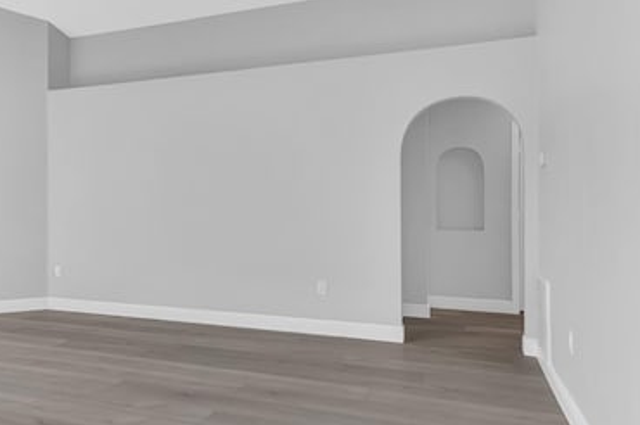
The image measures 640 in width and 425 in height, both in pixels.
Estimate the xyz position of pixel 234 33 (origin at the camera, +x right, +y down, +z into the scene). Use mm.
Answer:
(-932, -1919, 5677)

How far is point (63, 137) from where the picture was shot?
5.83m

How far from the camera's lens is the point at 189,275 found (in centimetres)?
548

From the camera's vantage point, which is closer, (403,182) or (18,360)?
(18,360)

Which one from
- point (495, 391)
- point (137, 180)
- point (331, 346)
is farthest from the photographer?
point (137, 180)

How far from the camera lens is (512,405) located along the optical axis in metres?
3.50

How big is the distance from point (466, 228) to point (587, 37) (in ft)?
13.2

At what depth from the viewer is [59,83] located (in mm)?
6020

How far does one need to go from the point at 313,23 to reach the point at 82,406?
13.6ft

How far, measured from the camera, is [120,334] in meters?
4.89

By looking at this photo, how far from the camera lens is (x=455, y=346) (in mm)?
4893

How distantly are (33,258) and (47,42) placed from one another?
8.26 feet

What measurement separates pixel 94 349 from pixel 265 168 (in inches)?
89.7

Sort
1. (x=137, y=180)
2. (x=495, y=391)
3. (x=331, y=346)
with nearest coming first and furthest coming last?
(x=495, y=391), (x=331, y=346), (x=137, y=180)

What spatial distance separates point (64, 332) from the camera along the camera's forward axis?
487 cm

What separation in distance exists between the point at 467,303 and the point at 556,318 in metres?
2.79

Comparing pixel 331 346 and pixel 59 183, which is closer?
pixel 331 346

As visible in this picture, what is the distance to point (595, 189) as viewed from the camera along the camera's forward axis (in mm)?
2696

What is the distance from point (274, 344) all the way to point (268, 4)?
11.2 feet

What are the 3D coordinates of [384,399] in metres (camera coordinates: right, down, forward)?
(0.38, 1.17, 3.49)

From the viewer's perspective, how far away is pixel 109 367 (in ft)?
12.8

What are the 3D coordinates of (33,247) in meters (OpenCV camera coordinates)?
(-3.32, 0.41, 5.85)
